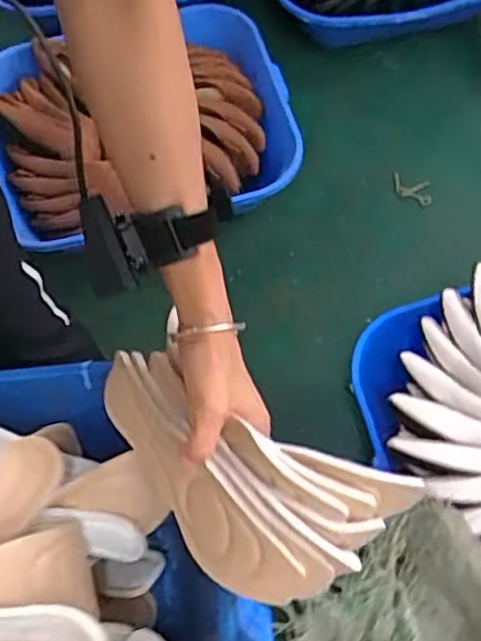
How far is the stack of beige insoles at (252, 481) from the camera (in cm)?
47.4
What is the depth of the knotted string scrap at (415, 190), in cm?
145.5
